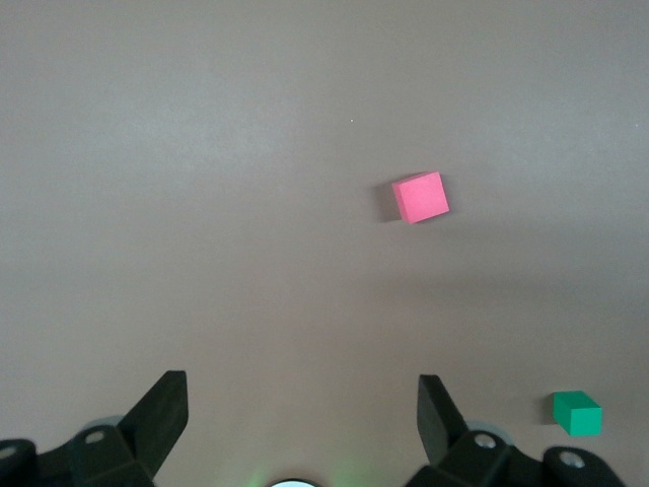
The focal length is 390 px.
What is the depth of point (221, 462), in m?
0.714
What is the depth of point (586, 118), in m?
0.594
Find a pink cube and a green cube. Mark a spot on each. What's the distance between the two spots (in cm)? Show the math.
Pink cube: at (420, 193), depth: about 56.3 cm
Green cube: at (578, 413), depth: about 63.1 cm
Offset in the image plane: about 44.2 cm
Depth offset = 63.1 - 56.3 = 6.8 cm
Straight-line distance = sqrt(offset in the image plane^2 + depth offset^2) = sqrt(44.2^2 + 6.8^2) = 44.7 cm
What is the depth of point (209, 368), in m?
0.680
